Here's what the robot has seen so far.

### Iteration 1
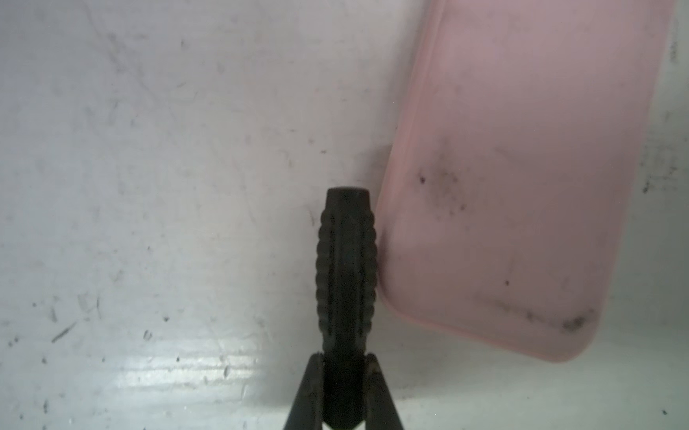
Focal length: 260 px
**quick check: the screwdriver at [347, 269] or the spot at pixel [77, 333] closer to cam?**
It looks like the screwdriver at [347, 269] is nearer.


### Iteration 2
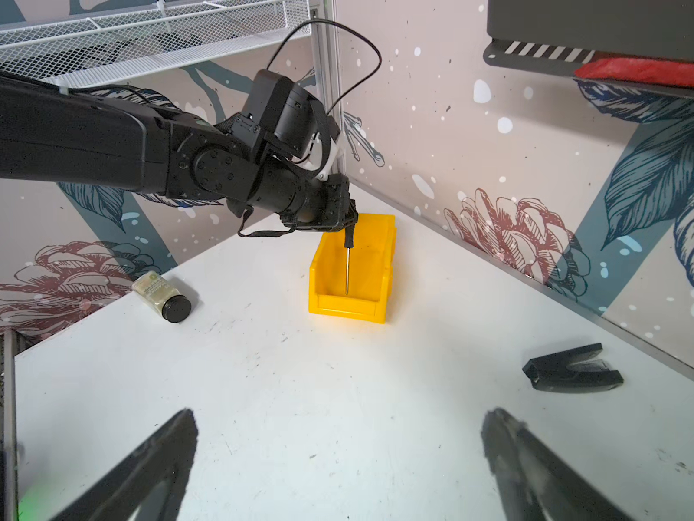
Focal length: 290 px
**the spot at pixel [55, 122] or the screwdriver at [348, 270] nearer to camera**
The closer one is the spot at pixel [55, 122].

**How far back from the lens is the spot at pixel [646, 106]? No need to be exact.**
About 34 cm.

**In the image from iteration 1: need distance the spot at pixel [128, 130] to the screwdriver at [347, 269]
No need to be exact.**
About 10 cm.

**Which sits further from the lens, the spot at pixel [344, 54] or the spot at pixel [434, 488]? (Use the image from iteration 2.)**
The spot at pixel [344, 54] lies farther out.

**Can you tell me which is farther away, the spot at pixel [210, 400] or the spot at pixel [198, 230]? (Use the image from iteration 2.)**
the spot at pixel [198, 230]

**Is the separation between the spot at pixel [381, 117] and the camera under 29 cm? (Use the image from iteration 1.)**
yes

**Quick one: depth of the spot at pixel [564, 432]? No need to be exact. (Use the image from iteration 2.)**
Close to 36 cm.

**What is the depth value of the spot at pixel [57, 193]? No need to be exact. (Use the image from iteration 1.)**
Depth: 10 cm.

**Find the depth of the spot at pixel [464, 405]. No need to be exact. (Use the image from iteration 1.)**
About 12 cm from the camera.

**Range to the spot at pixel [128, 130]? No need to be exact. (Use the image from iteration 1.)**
Maybe 11 cm.

